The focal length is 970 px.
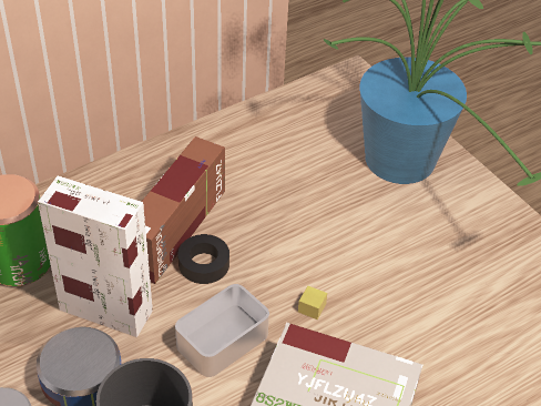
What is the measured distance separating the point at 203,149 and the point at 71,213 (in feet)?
0.807

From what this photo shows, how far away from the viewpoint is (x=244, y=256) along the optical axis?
1.118m

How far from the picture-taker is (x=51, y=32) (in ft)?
4.261

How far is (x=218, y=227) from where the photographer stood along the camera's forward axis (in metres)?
1.148

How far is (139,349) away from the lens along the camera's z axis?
102.2 cm

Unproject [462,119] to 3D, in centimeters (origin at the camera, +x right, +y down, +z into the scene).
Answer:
(52.8, -23.0, 270.7)

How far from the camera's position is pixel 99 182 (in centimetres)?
119.3

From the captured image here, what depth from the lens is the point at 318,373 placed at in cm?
94.7

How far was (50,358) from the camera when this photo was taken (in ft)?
3.177

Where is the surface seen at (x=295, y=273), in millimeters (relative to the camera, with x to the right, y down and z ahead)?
(28, 80, 1103)

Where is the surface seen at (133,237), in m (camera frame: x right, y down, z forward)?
(-0.133, 0.034, 0.937)

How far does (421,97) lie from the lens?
115.0cm

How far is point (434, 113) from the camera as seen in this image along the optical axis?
1.130m

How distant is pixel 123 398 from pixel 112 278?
12.0cm
